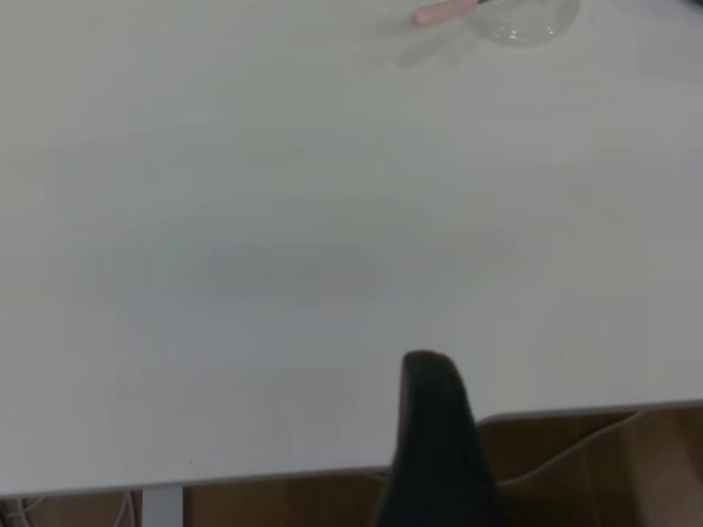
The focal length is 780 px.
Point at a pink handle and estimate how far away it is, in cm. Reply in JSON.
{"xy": [433, 13], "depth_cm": 57.6}
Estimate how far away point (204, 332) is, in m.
0.483
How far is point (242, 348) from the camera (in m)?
0.478
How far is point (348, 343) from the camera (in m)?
0.478
